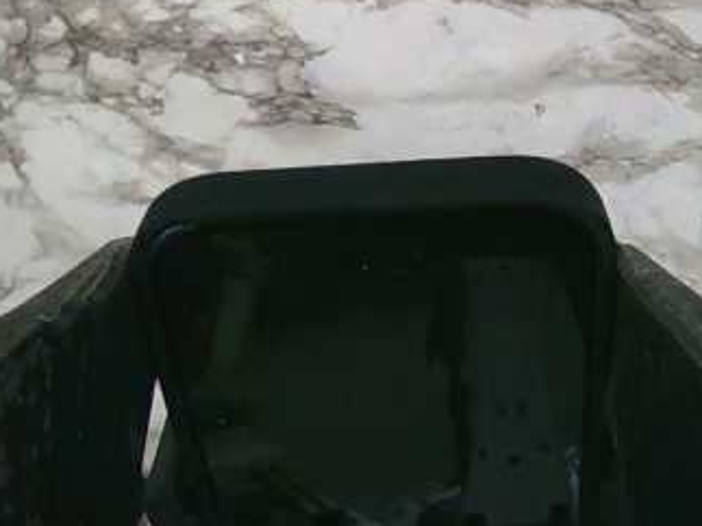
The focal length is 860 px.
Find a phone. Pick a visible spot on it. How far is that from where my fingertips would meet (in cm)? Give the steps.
Where the fingertips would meet: pixel (381, 266), depth ≈ 14.9 cm
Phone: pixel (381, 337), depth ≈ 13.0 cm
Forward = object depth - fingertip depth = 13.0 - 14.9 = -1.9 cm
Right of the fingertips ≈ 0.1 cm
Down from the fingertips ≈ 0.9 cm
Straight-line distance = √(forward² + right² + down²) = √((-1.9)² + 0.1² + 0.9²) = 2.1 cm
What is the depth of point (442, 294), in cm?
12.7
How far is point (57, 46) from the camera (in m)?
0.546
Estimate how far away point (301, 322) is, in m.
0.129
